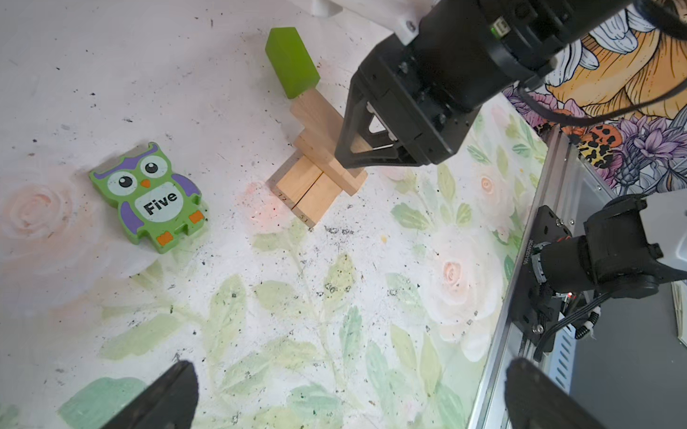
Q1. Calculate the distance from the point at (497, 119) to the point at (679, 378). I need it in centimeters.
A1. 49.5 centimeters

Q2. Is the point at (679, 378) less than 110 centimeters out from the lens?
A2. yes

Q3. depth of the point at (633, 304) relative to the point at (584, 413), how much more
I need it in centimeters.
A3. 45.0 centimeters

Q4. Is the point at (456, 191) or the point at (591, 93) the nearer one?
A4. the point at (456, 191)

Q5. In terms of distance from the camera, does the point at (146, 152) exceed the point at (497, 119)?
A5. no

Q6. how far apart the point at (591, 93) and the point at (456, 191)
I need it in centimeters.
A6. 35.8 centimeters

